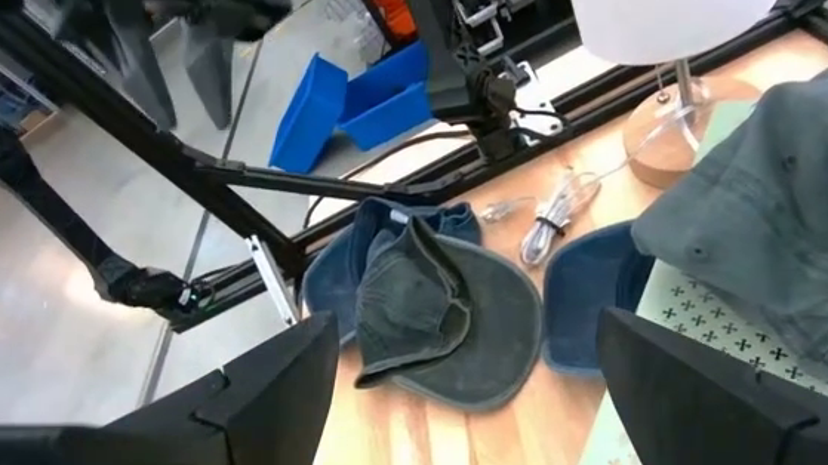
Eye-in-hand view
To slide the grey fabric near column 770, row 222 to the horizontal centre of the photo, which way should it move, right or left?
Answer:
left
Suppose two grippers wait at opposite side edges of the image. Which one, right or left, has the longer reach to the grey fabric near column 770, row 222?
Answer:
left
